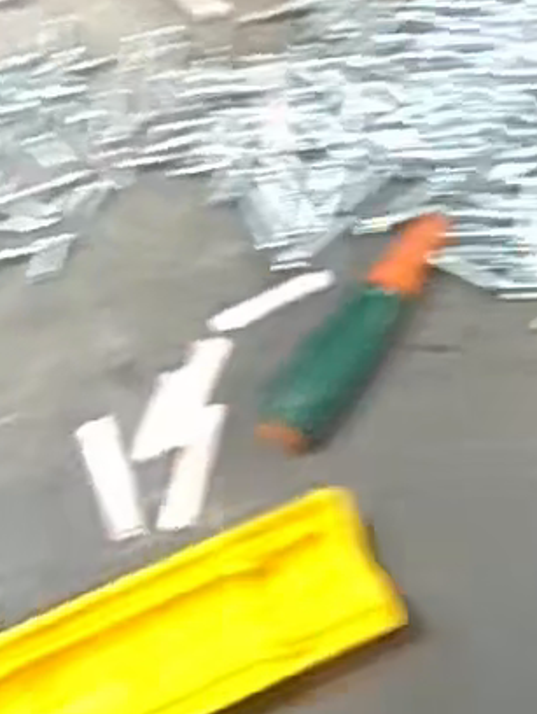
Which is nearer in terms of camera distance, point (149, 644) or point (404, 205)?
point (149, 644)

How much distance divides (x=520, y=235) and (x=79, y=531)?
5.67 inches

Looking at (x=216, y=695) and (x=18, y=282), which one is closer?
(x=216, y=695)

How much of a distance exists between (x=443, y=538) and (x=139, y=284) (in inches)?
4.17

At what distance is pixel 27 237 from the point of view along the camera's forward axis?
1.027 ft

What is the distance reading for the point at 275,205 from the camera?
1.043 ft

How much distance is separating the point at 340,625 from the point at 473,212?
12.0 cm

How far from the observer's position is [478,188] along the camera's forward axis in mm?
316

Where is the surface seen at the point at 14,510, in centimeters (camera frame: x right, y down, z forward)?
(-6.5, 3.9, 29.3)

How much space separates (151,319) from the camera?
311 mm

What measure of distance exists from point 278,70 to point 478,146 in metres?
0.064

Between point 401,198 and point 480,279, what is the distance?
0.104 ft

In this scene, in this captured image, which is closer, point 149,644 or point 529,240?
point 149,644

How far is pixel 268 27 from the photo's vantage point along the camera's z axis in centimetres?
33.6

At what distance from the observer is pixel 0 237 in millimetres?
313

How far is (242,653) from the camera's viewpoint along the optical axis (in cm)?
26.8

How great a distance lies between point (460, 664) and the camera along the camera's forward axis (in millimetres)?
283

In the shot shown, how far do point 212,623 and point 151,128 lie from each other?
0.466 ft

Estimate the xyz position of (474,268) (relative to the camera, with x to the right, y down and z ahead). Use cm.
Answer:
(5.7, -2.5, 31.2)

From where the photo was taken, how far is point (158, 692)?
266mm

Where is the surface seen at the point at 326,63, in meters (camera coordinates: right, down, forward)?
(0.018, -0.088, 0.330)
